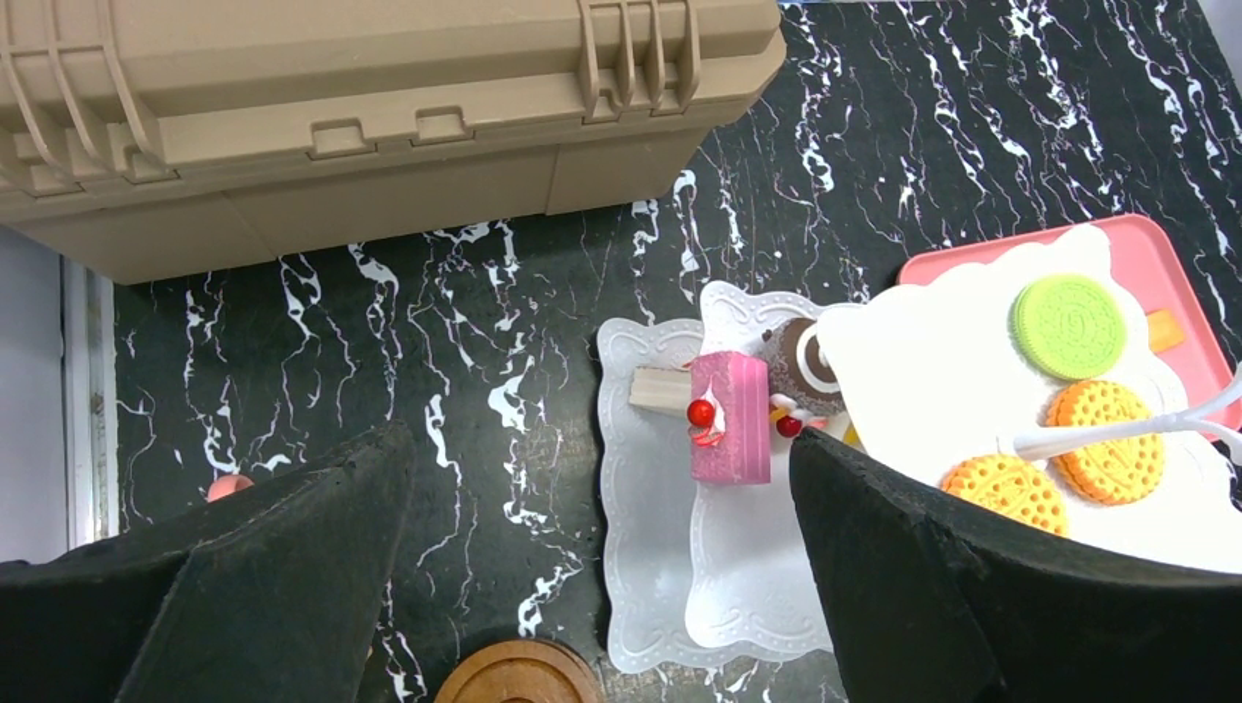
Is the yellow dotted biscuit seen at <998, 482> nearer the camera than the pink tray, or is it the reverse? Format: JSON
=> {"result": "yellow dotted biscuit"}
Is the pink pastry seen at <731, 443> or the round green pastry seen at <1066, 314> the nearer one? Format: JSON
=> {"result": "round green pastry"}
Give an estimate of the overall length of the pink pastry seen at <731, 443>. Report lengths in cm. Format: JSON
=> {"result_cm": 6.6}
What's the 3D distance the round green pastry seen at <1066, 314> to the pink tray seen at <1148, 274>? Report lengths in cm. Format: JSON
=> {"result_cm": 49.1}
